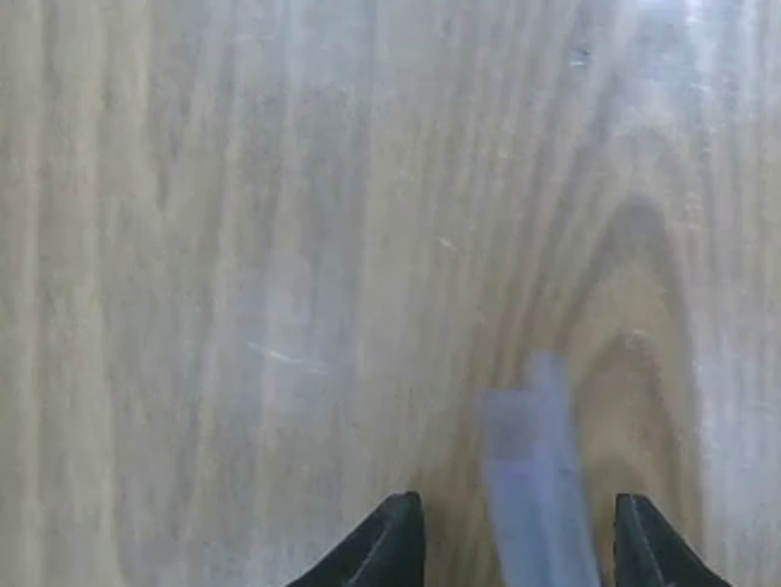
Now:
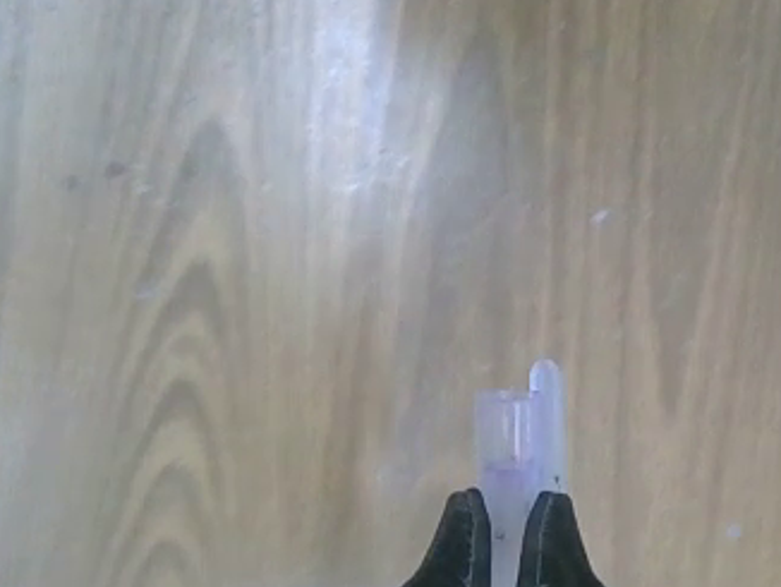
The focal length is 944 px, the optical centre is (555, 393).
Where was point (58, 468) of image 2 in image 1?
[457, 341]
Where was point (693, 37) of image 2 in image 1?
out of view
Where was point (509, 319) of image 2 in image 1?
out of view
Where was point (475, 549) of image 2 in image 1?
on the gripper
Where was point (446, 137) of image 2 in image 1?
out of view
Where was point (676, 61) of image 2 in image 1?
out of view
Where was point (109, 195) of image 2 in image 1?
out of view
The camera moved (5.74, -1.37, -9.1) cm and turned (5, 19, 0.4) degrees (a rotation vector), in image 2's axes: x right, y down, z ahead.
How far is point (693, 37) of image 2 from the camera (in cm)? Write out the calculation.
In image 1: out of view, so can't triangulate
Depth by eye ≈ 27.8 cm
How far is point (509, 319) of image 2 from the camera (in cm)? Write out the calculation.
In image 1: out of view, so can't triangulate
Depth by eye ≈ 26.4 cm
